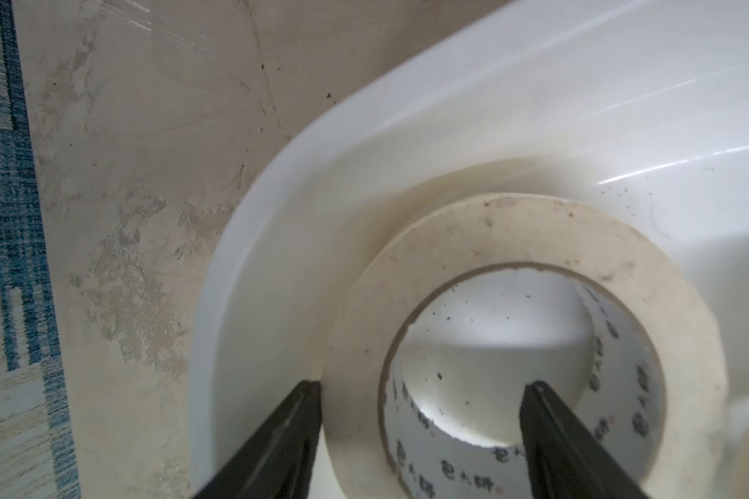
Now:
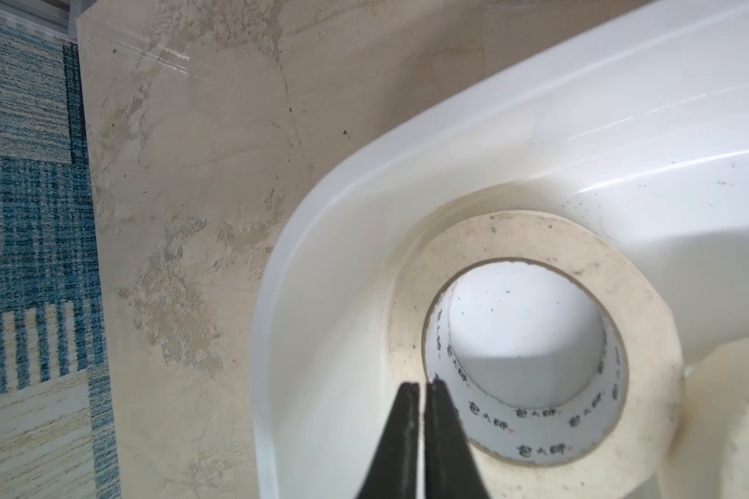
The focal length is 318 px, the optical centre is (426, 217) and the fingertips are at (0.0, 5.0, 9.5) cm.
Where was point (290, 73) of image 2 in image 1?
[262, 20]
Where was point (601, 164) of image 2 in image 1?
[650, 140]
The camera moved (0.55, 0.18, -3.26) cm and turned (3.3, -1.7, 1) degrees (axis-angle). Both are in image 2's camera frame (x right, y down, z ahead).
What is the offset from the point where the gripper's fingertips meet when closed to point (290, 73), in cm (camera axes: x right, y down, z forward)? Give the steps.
Same point in image 1: (262, 20)
Lens distortion: small
Corrected for the turn = (262, 20) rotated by (-3.3, 1.7, -1) degrees = (276, 50)
Shift in y = 50 - 73 = -23 px
Pixels from centre = 50 - 217 = -167 px
Depth = (focal length * move down - pixels from centre * move ahead) / shift = (318 * 0.18 - (-167) * (-3.26)) / (-23) = (57.24 - 544.42) / (-23) = -487.18 / (-23) = 21.2 cm
Right of the camera: about -9.0 cm
Down from the camera: about -9.0 cm
From the fingertips = (right, down, depth) - fingertips = (-9.0, -9.0, 21.2) - (0.0, 5.0, 9.5) = (-9.0, -14.0, 11.7) cm
Would the fingertips close on that exact spot? no
